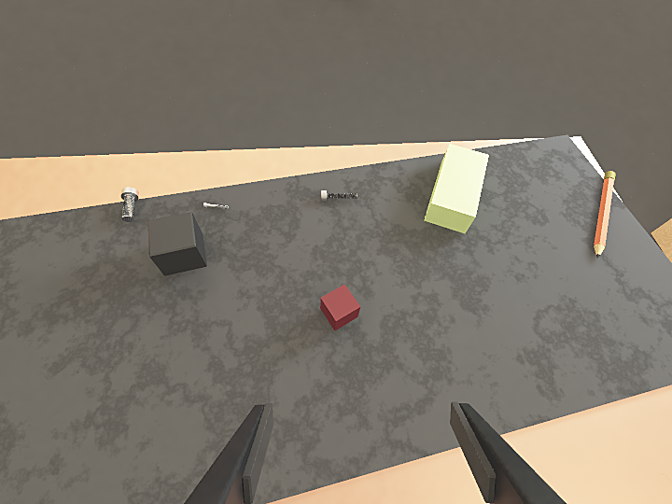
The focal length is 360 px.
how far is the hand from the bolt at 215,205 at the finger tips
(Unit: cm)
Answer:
Approx. 29 centimetres
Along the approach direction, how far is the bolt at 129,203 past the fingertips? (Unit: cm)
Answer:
Approx. 24 centimetres
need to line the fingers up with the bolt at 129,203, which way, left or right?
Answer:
Left
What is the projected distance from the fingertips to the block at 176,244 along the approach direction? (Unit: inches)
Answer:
Approx. 7 inches
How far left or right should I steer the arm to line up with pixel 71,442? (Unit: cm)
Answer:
20 centimetres to the left
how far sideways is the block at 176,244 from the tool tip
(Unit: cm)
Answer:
14 centimetres to the left
